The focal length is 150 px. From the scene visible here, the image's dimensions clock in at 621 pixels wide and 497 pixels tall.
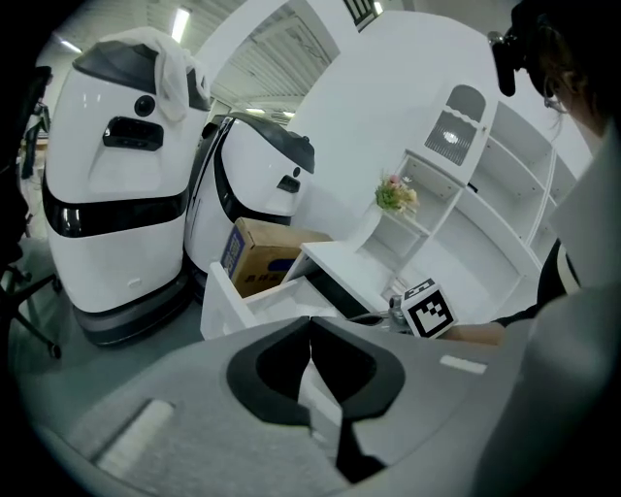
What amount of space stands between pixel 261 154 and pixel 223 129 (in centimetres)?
29.3

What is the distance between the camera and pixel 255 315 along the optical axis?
35.6 centimetres

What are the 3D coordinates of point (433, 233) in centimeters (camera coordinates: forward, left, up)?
(50.7, -51.3, 5.4)

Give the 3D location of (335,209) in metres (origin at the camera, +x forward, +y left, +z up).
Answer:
(1.023, -0.177, 0.267)

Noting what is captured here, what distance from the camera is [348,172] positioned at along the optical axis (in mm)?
952

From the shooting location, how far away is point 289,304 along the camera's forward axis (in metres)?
0.462

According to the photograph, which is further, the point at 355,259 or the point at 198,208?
the point at 198,208

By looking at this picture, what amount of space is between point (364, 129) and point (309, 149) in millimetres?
541

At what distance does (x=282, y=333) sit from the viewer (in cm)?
7.5

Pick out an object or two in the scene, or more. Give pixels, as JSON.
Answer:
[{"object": "drawer", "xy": [246, 304]}]

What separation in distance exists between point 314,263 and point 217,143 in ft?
2.433

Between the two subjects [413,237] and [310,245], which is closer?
[310,245]

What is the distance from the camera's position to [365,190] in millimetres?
902

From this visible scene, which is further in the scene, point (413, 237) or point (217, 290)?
point (413, 237)

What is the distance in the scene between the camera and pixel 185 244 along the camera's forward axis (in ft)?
2.333

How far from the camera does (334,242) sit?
0.583 meters

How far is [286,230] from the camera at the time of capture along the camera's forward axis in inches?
25.06

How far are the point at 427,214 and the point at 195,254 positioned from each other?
131.8 centimetres
